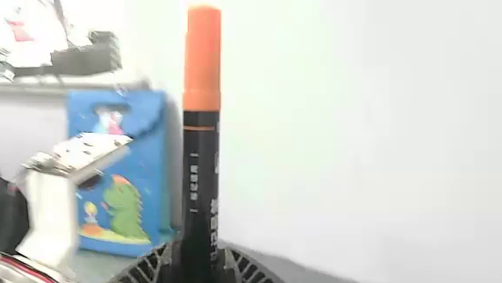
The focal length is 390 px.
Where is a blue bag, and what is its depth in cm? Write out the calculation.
Position in the image: (125, 213)
Endpoints: (115, 92), (124, 255)
Size in the image = sqrt((124 - 115)^2 + (255 - 92)^2) = 163 px
True size ≈ 27.1 cm
Distance = focal length * true size / size in the image = 390 * 27.1 / 163 = 64.8 cm
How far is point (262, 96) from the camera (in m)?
0.551
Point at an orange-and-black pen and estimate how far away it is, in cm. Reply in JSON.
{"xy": [202, 97], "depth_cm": 10.3}
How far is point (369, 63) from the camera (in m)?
0.454
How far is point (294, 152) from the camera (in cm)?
55.1
